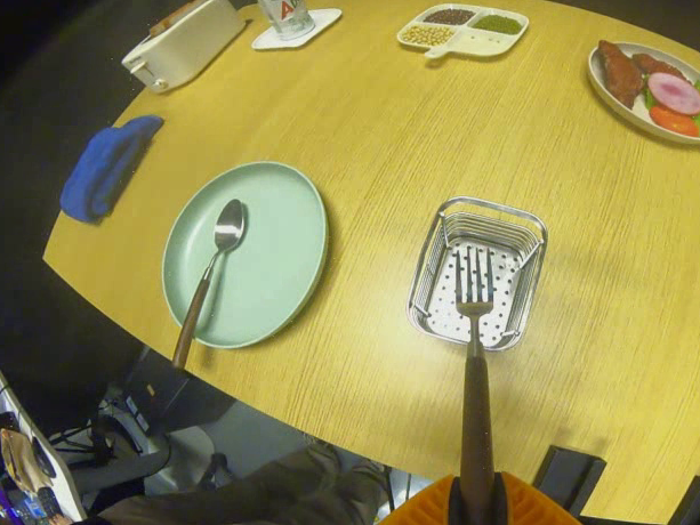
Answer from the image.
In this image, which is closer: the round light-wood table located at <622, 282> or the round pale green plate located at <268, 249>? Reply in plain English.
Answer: I'd say the round light-wood table.
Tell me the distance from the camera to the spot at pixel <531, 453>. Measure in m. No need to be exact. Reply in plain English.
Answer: That's 0.26 meters.
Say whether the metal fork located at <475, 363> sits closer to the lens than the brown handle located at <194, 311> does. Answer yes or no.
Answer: yes
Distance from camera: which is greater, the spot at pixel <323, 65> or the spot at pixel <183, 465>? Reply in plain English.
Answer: The spot at pixel <183, 465> sits farther back.
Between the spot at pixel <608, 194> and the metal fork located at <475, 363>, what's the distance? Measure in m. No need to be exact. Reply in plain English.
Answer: Just about 0.26 meters.
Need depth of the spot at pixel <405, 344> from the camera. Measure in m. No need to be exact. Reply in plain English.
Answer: Roughly 0.33 meters.
